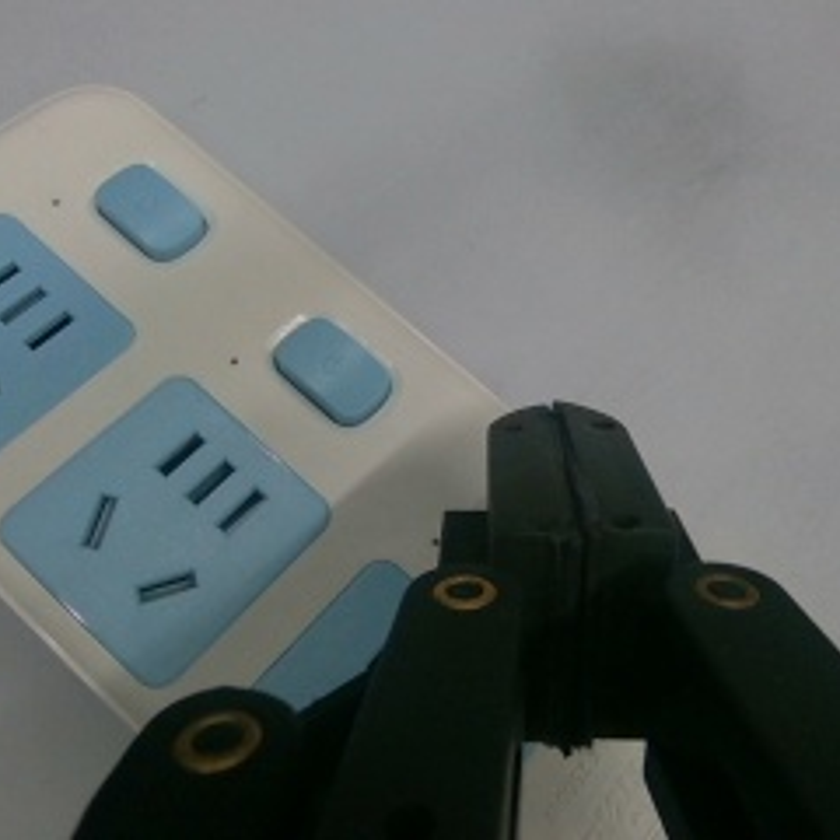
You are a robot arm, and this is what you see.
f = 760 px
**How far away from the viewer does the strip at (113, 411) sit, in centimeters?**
Approximately 11.3 cm

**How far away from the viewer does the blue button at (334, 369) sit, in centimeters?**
Approximately 12.1 cm

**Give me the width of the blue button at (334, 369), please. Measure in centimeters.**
Approximately 1.1 cm

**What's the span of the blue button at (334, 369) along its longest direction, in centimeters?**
Approximately 1.9 cm

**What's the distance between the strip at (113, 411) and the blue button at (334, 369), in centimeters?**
Approximately 3.3 cm

